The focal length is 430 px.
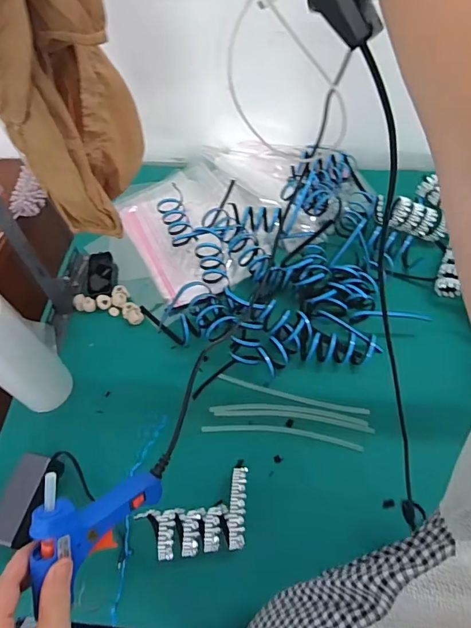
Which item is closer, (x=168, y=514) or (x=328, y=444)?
(x=168, y=514)

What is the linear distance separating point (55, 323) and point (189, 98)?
59.8 cm

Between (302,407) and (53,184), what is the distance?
1.692ft

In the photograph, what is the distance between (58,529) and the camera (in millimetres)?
320

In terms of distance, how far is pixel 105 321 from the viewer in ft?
2.816

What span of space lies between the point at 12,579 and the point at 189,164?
3.073 ft

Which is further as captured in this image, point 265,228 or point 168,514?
point 265,228

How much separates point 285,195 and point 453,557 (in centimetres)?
82.3

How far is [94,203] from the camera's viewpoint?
1.898ft

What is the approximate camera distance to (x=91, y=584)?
605 millimetres

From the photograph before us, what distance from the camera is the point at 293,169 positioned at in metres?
1.042

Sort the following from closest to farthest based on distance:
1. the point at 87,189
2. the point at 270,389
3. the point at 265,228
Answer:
the point at 87,189
the point at 270,389
the point at 265,228

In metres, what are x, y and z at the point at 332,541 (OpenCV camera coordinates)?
(0.141, 0.332, 0.633)

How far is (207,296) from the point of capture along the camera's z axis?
2.570 feet

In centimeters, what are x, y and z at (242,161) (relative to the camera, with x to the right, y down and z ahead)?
(1.6, -36.4, 103.6)

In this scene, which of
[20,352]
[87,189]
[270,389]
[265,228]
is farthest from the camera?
[265,228]

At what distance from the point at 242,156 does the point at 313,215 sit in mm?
263

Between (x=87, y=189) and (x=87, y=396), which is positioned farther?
(x=87, y=396)

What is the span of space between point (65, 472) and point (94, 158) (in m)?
0.487

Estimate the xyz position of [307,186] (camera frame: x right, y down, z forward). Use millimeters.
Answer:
(150, -264, 899)

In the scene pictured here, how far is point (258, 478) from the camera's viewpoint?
672 mm

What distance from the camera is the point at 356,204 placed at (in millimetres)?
930

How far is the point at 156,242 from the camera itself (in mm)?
952
